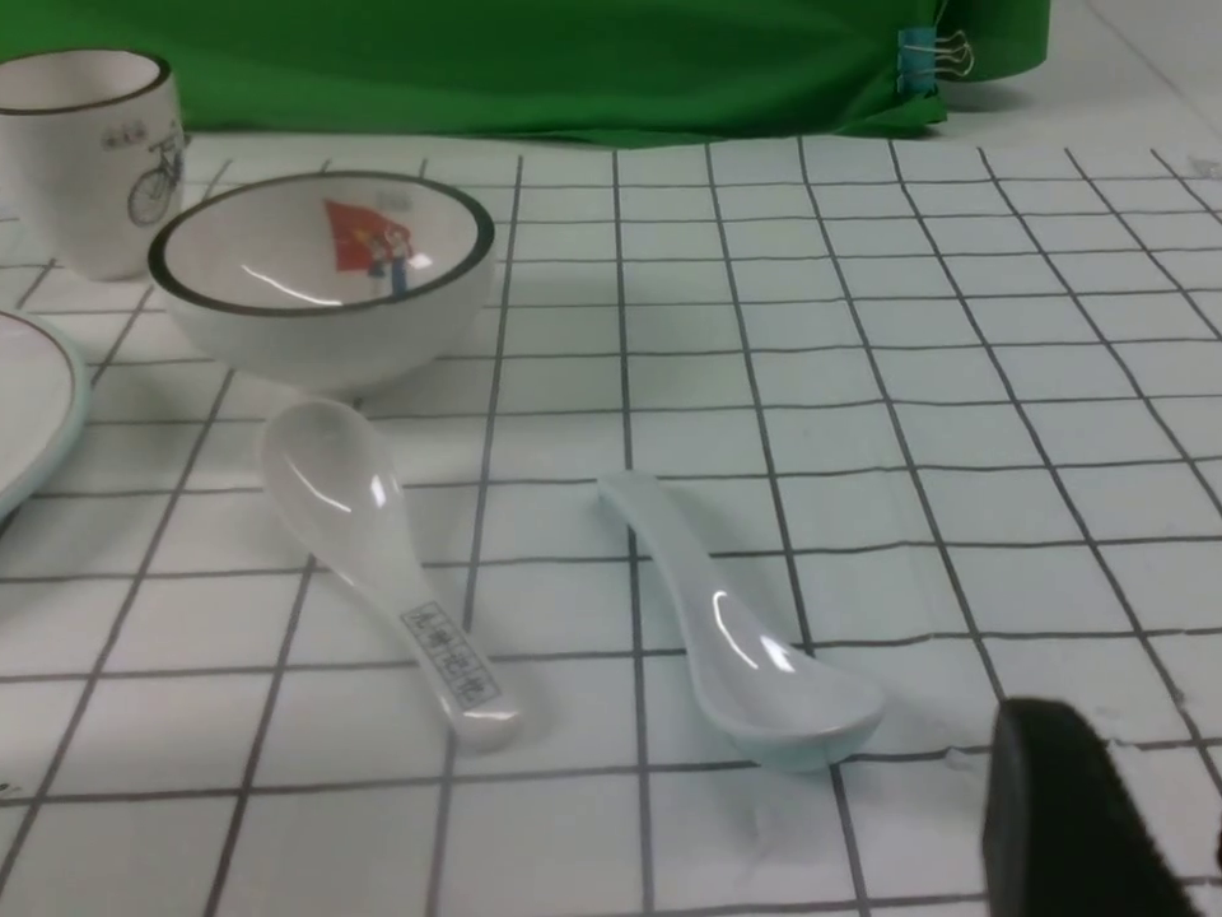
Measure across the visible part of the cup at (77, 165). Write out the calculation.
Actual span ≈ 9.3 cm
Edges: (56, 51), (98, 279)
Span in pixels = √((98 - 56)² + (279 - 51)²) = 232 px
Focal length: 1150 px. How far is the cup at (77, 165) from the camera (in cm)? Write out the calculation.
Depth = focal length × actual span / span in pixels = 1150 × 9.3 / 232 = 46.1 cm
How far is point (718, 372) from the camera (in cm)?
44.0
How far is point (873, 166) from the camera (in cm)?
60.5
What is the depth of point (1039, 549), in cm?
36.3
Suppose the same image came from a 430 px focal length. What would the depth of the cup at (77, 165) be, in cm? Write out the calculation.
Depth = focal length × actual span / span in pixels = 430 × 9.3 / 232 = 17.2 cm
